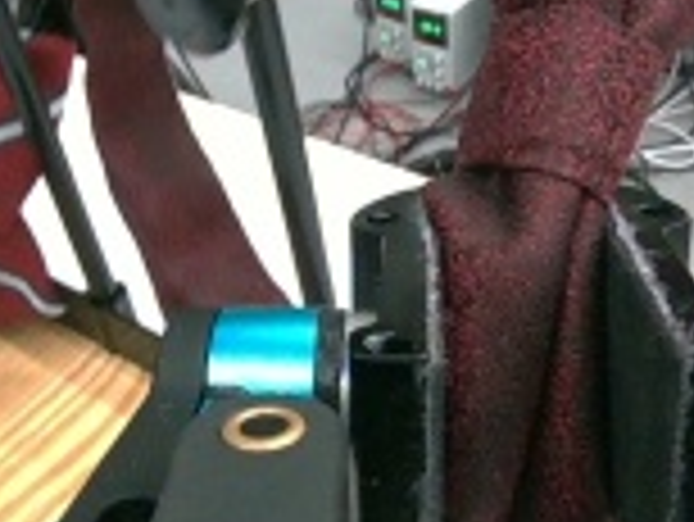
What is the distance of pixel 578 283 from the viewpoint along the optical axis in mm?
94

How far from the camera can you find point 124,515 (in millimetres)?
71

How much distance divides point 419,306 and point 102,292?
0.227 meters

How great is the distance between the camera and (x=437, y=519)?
8.0cm

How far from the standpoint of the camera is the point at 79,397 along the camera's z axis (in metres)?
0.296

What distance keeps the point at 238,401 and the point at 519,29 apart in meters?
0.054

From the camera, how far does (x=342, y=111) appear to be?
5.392 ft

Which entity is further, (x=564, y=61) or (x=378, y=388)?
(x=564, y=61)

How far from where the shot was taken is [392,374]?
0.248ft

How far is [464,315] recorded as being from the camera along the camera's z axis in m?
0.093

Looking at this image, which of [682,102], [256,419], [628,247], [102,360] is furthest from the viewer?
[682,102]

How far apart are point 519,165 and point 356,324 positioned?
25 mm

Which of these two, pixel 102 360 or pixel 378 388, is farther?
pixel 102 360

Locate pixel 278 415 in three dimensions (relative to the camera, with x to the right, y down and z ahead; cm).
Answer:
(-0.5, 1.1, 6.8)

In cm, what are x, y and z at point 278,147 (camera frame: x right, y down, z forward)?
(-1.3, -2.2, 19.5)

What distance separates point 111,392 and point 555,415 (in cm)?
22.2

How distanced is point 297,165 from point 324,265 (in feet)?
0.092

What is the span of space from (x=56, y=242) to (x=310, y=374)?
31.1cm

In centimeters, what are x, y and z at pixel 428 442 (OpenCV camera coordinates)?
(0.7, 1.4, 7.7)

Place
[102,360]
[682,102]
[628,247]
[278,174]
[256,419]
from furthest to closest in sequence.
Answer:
[682,102]
[102,360]
[278,174]
[628,247]
[256,419]

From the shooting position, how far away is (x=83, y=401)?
0.965 feet

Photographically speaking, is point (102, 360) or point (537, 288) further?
point (102, 360)

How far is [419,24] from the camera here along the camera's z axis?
63.88 inches
